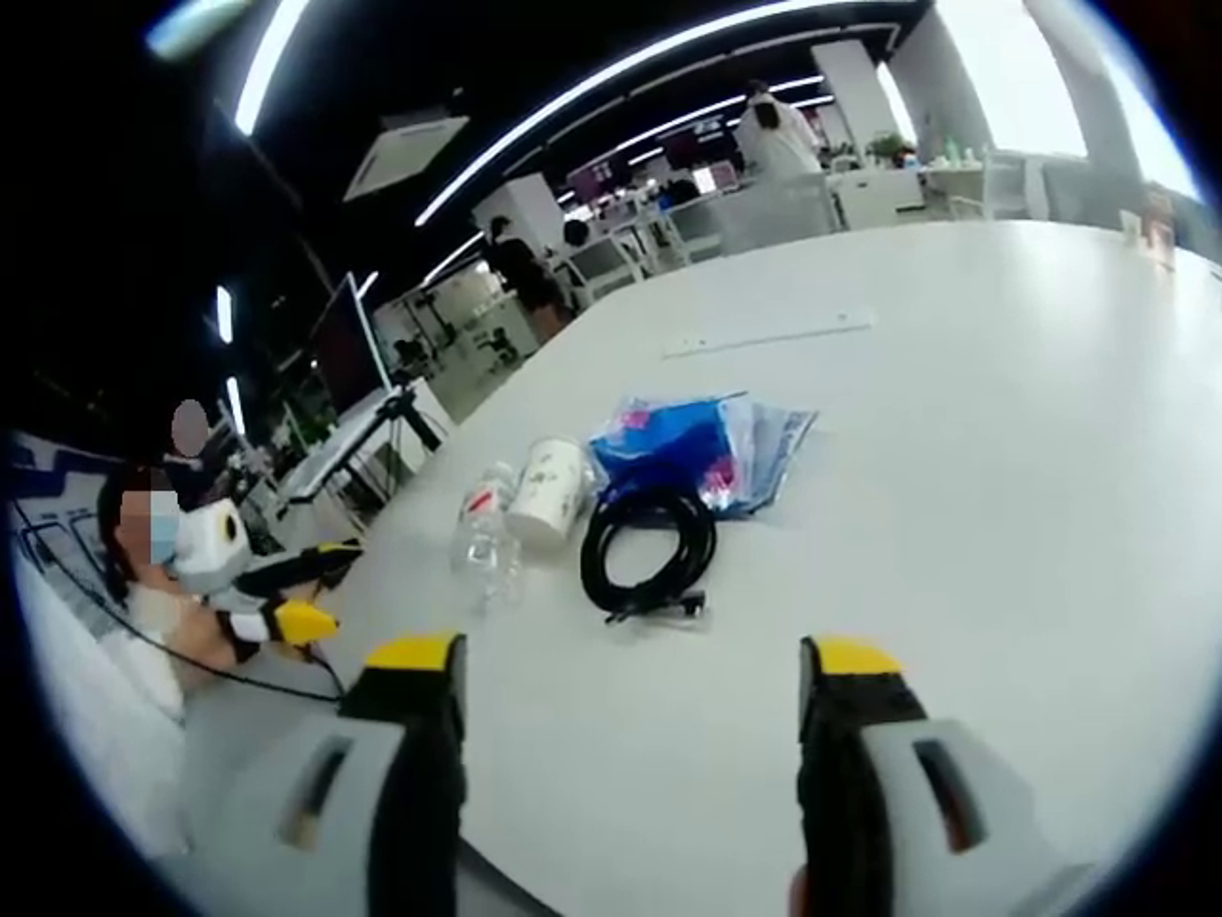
the white paper cup located at (548, 497) length estimate ... 10 cm.
breadth of the white paper cup located at (548, 497) ... 5 cm.
the white paper cup located at (548, 497) observed depth ... 31 cm.
